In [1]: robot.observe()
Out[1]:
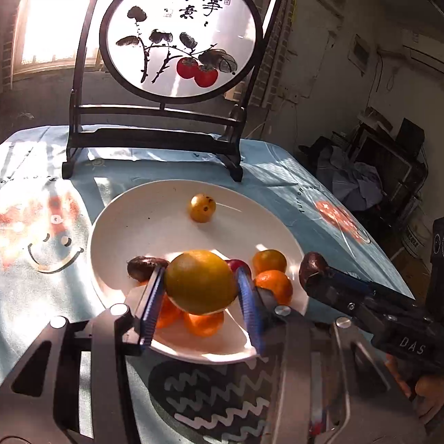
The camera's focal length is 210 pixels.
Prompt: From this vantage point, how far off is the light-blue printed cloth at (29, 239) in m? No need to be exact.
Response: Approximately 0.19 metres.

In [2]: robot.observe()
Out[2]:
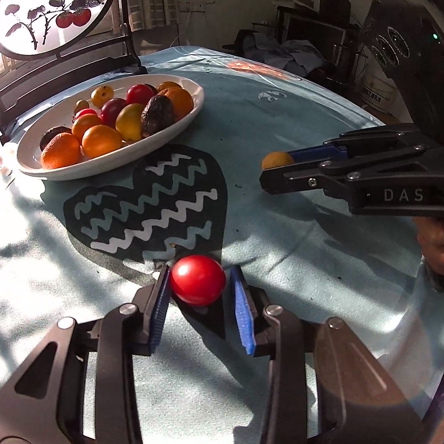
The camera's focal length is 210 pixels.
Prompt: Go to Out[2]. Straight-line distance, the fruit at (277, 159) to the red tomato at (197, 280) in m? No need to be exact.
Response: Approximately 0.10 metres.

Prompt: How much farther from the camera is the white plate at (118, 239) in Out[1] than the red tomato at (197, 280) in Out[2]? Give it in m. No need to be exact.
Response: 0.12 metres.

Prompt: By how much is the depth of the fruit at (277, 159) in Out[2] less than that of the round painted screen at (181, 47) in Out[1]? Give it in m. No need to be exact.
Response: 0.16 metres.

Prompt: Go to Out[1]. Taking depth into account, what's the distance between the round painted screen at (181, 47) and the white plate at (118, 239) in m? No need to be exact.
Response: Approximately 0.34 metres.

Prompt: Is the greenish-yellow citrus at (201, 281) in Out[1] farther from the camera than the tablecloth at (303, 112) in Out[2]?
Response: No.

